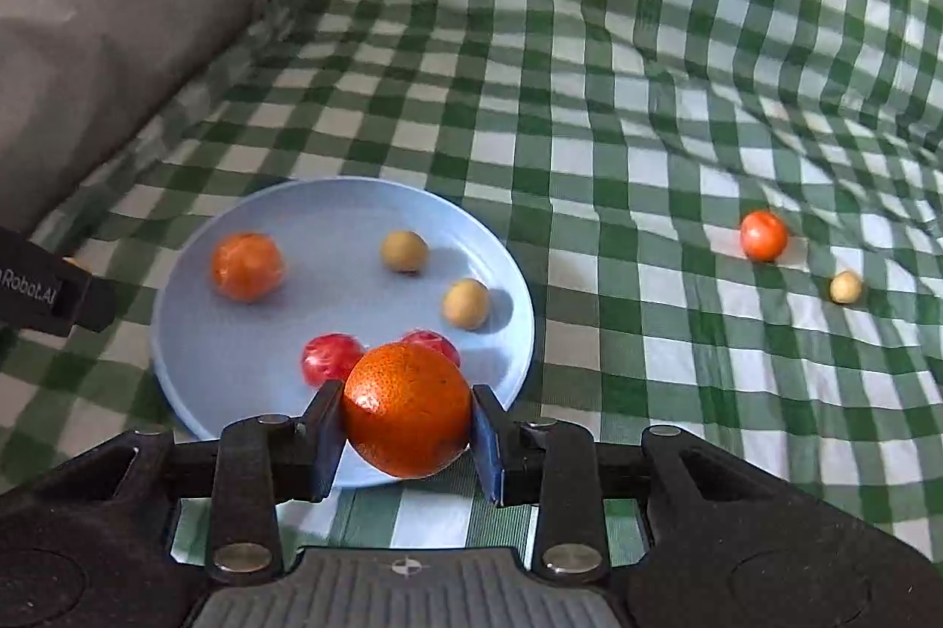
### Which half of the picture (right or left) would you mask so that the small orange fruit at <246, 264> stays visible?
right

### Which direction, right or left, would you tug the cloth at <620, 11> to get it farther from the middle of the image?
right

